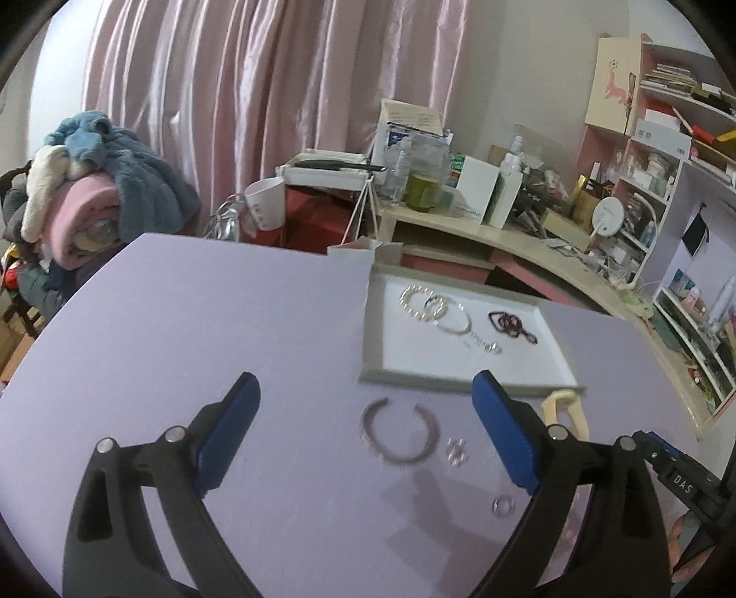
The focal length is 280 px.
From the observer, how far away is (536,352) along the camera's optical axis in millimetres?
350

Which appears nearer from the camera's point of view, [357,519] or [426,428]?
[357,519]

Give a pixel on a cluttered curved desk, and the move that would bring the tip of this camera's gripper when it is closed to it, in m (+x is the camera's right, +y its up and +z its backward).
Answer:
(481, 230), offset (0.336, 0.242, -0.632)

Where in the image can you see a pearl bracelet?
(416, 301)

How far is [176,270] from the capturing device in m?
0.35

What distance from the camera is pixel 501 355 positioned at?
0.34 meters

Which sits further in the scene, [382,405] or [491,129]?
[491,129]

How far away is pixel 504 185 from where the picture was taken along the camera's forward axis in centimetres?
73.7

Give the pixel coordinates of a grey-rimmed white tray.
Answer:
(372, 340)

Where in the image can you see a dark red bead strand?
(505,322)

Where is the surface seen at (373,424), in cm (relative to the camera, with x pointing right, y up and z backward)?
(0.6, -11.0, -23.6)

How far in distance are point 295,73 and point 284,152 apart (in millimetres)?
311

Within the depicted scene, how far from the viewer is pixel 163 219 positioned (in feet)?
2.48

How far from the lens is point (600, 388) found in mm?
307

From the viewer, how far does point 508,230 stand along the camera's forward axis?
2.735 ft

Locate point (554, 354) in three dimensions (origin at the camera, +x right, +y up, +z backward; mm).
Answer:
(280, -80, -351)

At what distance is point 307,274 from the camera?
1.315ft

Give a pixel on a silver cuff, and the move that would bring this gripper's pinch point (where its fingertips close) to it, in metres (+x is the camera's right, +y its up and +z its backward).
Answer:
[397,430], offset (0.028, -0.081, -0.104)

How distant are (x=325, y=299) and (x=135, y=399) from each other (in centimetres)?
26.1

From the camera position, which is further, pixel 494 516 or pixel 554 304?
pixel 554 304

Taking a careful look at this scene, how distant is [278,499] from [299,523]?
25 mm

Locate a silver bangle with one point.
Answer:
(455, 322)

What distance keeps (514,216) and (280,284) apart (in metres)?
0.91
